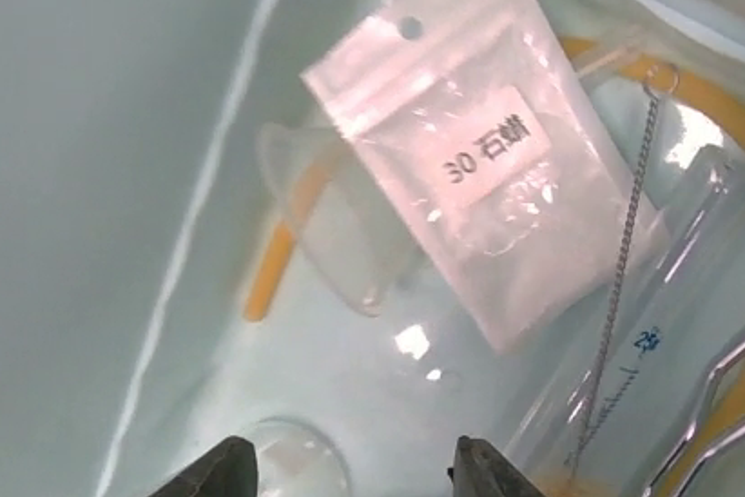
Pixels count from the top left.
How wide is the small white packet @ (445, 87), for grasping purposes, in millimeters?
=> It measures about 58 millimeters.
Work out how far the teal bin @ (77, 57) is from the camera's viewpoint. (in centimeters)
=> Maybe 17.3 centimeters.
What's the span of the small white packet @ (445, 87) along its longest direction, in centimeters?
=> Roughly 9.3 centimeters.
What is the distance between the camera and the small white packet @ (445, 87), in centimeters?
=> Somewhere near 20.3 centimeters.
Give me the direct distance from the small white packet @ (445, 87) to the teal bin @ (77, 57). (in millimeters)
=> Somewhere around 89 millimeters.
